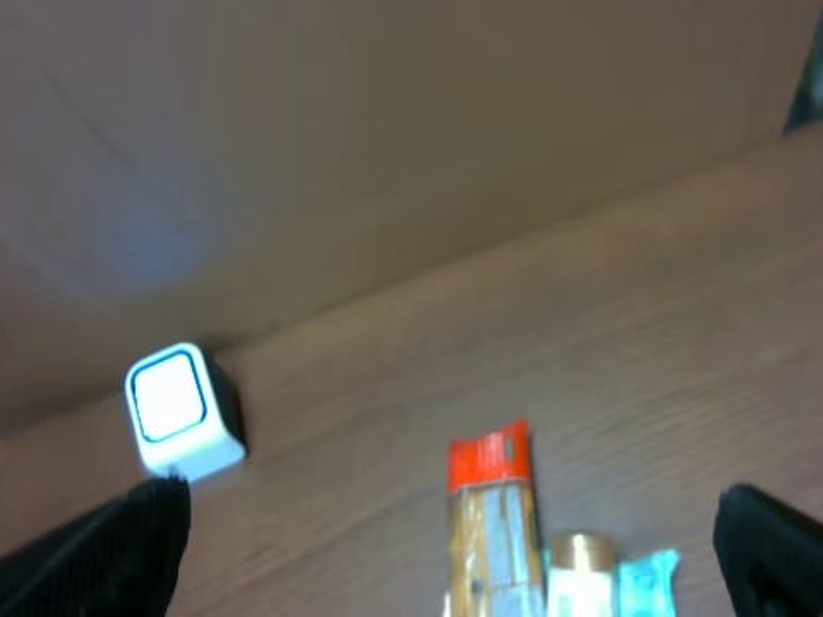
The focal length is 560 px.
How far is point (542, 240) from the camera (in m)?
0.67
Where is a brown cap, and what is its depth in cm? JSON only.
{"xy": [582, 551], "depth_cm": 40.1}
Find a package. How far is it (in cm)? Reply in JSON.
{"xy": [498, 581], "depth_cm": 42.6}
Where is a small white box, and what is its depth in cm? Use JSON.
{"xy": [180, 403], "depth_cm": 57.5}
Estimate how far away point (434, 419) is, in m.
0.58
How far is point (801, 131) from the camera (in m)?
0.67
